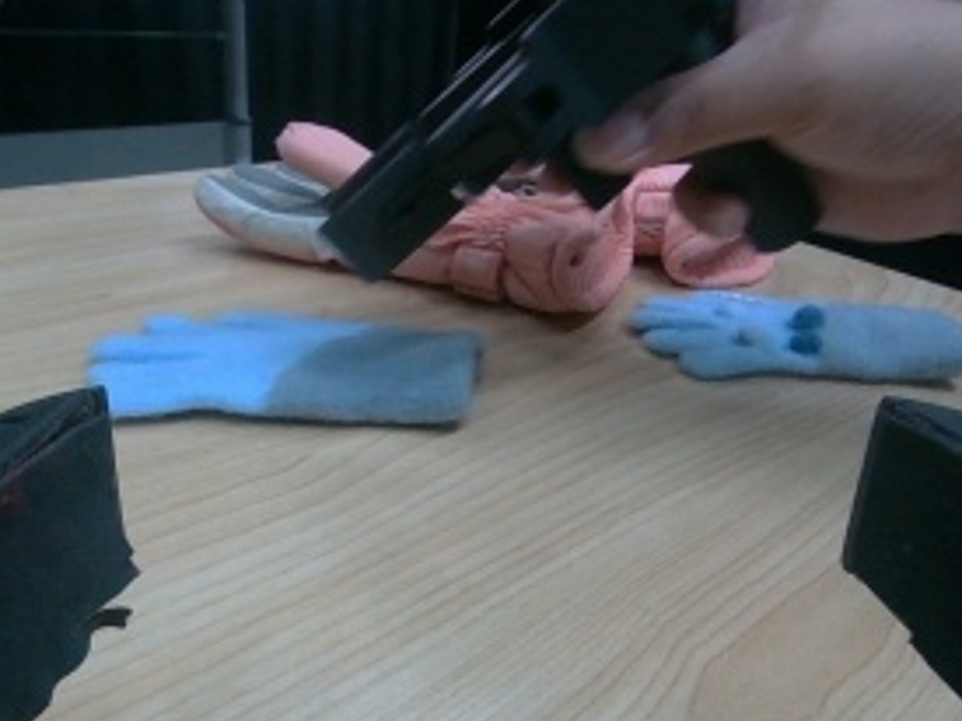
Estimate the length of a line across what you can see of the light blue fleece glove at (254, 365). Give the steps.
Actual size: about 13.8 cm
Edges: (92, 363), (477, 370)
Apparent size = sqrt((477 - 92)^2 + (370 - 363)^2) = 385 px
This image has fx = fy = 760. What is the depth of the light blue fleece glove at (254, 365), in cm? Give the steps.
Depth = focal length * actual size / apparent size = 760 * 13.8 / 385 = 27.2 cm
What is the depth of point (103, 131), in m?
1.59
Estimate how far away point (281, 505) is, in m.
0.21
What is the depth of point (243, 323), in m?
0.30
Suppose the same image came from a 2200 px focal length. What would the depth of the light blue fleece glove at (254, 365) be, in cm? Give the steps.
Depth = focal length * actual size / apparent size = 2200 * 13.8 / 385 = 78.9 cm
